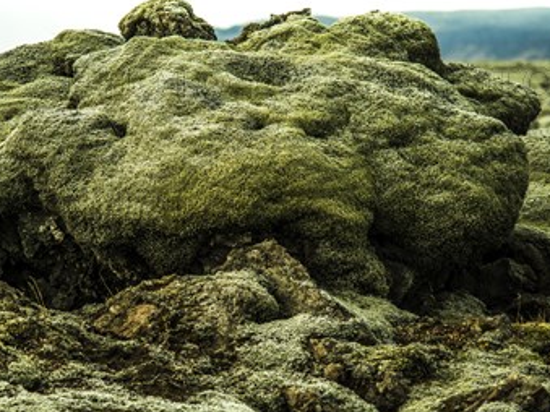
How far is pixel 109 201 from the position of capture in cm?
1631

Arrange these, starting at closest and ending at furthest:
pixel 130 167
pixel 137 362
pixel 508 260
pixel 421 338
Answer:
pixel 137 362, pixel 421 338, pixel 130 167, pixel 508 260

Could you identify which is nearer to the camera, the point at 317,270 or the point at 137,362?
the point at 137,362

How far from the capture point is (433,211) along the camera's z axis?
17632 millimetres

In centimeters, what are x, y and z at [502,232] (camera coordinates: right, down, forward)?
(440, 52, 1824)

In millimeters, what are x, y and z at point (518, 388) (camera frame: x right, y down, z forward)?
(2883, 2166, 11180)

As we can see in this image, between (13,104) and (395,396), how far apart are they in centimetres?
1351

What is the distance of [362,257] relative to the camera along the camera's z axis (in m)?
16.5

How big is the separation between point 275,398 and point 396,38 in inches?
560

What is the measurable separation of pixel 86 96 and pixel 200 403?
10.6m

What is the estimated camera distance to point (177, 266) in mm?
15876

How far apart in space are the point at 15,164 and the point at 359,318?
7.83m

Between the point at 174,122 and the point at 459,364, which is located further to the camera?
the point at 174,122

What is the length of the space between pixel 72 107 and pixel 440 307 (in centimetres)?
900

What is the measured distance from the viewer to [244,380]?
11.8 metres

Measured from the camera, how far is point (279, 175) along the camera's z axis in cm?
1654

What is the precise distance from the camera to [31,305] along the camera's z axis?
48.8 ft

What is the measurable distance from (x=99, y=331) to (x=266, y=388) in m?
2.99

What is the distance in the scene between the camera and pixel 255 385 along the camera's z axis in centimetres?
1162

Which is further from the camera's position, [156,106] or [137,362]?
[156,106]

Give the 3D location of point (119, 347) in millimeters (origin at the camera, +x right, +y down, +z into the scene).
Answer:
(-2058, 1876, 12174)

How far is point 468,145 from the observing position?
18925mm

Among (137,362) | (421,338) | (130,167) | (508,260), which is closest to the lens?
(137,362)
